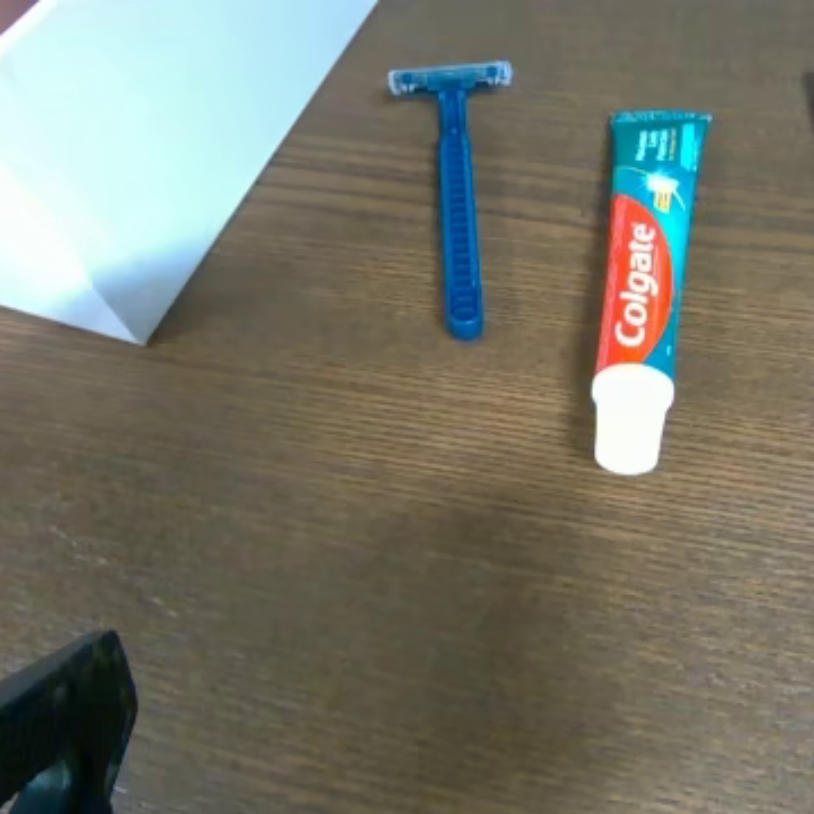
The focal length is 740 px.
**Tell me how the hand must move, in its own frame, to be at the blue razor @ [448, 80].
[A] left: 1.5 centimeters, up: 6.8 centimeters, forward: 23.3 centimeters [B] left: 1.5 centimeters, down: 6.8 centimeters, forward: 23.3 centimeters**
A

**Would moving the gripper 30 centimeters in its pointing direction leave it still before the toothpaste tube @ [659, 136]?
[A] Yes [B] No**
B

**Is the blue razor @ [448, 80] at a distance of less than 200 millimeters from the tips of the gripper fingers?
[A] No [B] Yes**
A

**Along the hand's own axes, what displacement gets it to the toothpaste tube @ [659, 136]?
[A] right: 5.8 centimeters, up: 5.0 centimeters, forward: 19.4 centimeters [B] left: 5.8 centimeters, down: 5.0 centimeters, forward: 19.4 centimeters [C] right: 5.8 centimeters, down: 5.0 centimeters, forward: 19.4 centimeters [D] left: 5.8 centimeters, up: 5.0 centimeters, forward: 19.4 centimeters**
A

